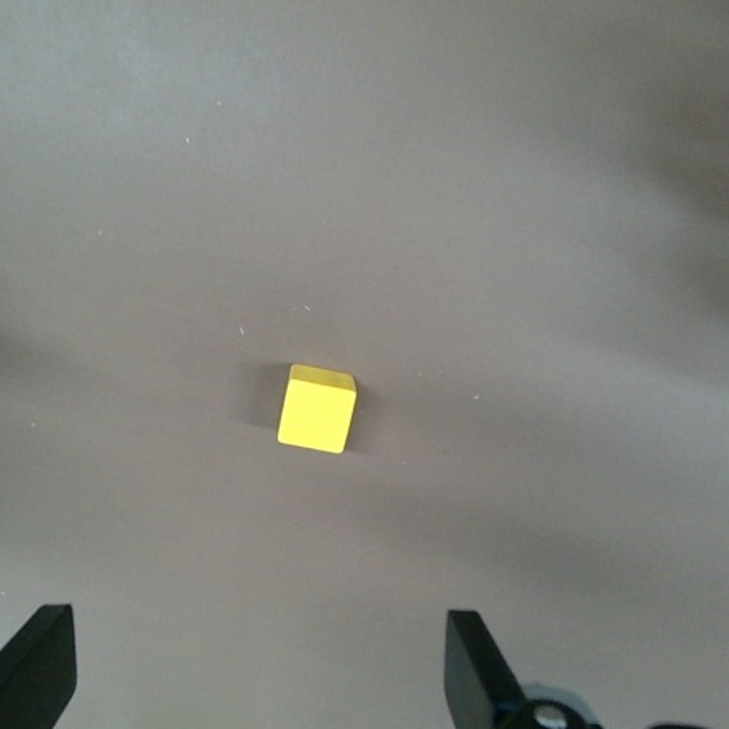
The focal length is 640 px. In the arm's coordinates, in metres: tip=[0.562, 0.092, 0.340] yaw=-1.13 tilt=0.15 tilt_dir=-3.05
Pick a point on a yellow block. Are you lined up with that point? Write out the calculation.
Yellow block: at (321, 396)
Where the gripper would land: (312, 357)
Gap right in the picture ≈ 0.008 m
Gap up in the picture ≈ -0.019 m
Picture right, in the arm's axes = (cos(yaw), sin(yaw)) = (cos(-1.13), sin(-1.13)) = (0.427, -0.904)
Picture up, in the arm's axes = (-sin(yaw), cos(yaw)) = (0.904, 0.427)
Move = gap right × picture right + gap up × picture up = 0.008 × (0.427, -0.904) + (-0.019) × (0.904, 0.427) = (-0.014, -0.015) m
Goal = tip + move = (0.562, 0.092) + (-0.014, -0.015) = (0.548, 0.077) m
Distance to move = √((-0.014)² + (-0.015)²) = 0.021 m
Lined up (within 0.02 m)? 0.021 ≥ 0.02, so no
